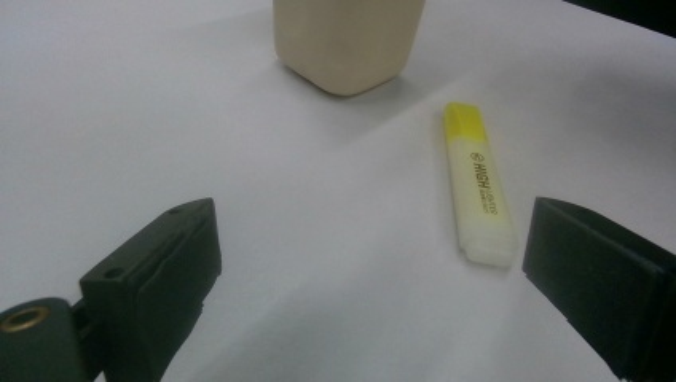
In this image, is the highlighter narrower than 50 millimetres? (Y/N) Y
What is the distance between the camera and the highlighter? 154 millimetres
